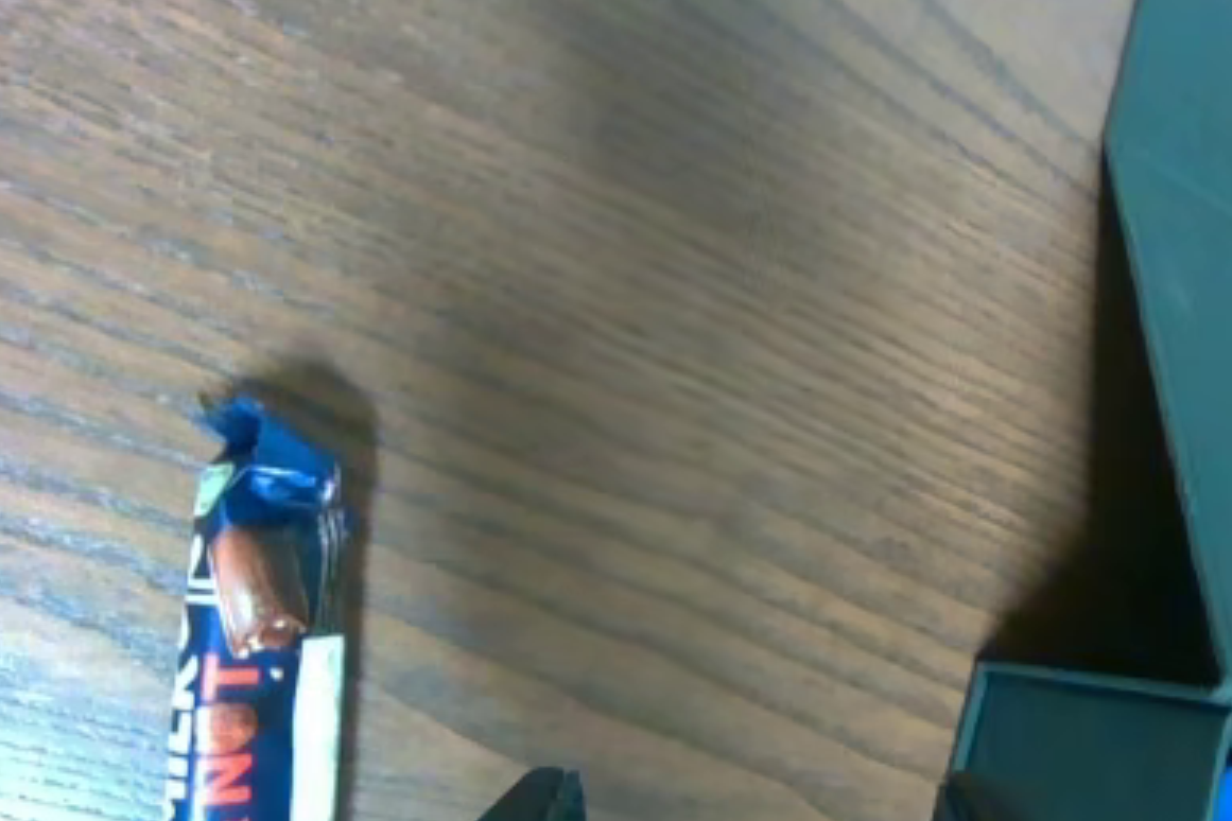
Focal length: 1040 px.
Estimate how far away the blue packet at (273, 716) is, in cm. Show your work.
Physical size ≈ 2.8 cm
Edges: (172, 710), (338, 721)
Apparent size = √((338 - 172)² + (721 - 710)²) = 166 px
Distance = focal length · physical size / apparent size = 1040 · 2.8 / 166 = 17.5 cm
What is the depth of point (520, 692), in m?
0.230
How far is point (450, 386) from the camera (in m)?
0.229
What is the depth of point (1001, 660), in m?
0.285
